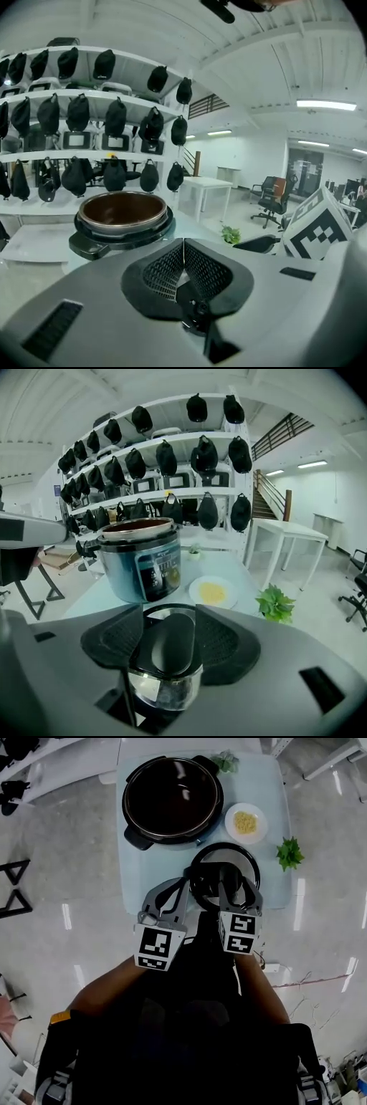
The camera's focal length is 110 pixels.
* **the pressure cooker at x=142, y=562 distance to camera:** 0.210 metres
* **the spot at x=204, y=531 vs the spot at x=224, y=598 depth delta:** 0.834 metres
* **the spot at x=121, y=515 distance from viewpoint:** 0.868 metres
